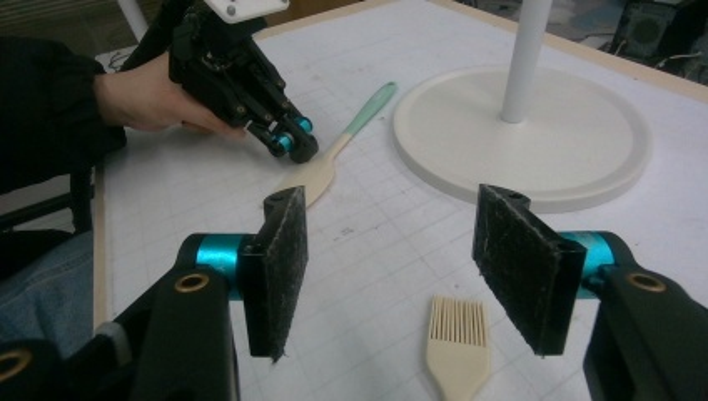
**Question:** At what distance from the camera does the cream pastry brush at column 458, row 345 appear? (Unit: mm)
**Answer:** The cream pastry brush at column 458, row 345 has a depth from the camera of 186 millimetres.

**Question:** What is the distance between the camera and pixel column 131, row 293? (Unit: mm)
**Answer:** Measured from the camera, pixel column 131, row 293 is 240 millimetres away.

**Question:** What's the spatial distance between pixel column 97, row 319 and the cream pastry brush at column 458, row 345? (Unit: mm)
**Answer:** Pixel column 97, row 319 and the cream pastry brush at column 458, row 345 are 221 millimetres apart.

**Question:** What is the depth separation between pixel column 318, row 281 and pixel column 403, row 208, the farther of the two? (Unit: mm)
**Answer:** Along the depth axis, pixel column 403, row 208 lies beyond pixel column 318, row 281 by 38 millimetres.

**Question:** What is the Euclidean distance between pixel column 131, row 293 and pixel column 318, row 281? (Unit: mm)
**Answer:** Measured in 3D, the distance from pixel column 131, row 293 to pixel column 318, row 281 is 126 millimetres.

